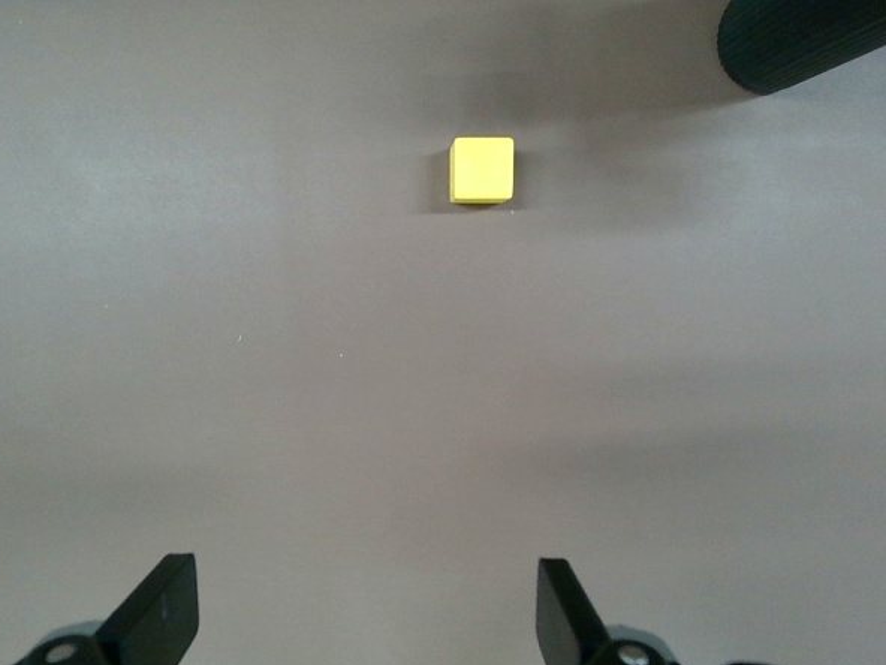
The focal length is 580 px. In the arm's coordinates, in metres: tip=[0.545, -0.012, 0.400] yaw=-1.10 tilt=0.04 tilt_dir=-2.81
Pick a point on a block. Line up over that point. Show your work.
Block: pixel (482, 169)
Going straight down, the gripper lands at: (397, 359)
Offset right in the picture ≈ 0.072 m
Offset up in the picture ≈ 0.166 m
Picture right, in the arm's axes = (cos(yaw), sin(yaw)) = (cos(-1.10), sin(-1.10)) = (0.454, -0.891)
Picture up, in the arm's axes = (-sin(yaw), cos(yaw)) = (0.891, 0.454)
Move = offset right · picture right + offset up · picture up = 0.072 · (0.454, -0.891) + 0.166 · (0.891, 0.454) = (0.181, 0.011) m
New position = tip + move = (0.545, -0.012) + (0.181, 0.011) = (0.726, -0.001) m
Length of the move = √(0.181² + 0.011²) = 0.181 m
Already lined up (within 0.02 m)? 0.181 ≥ 0.02, so no
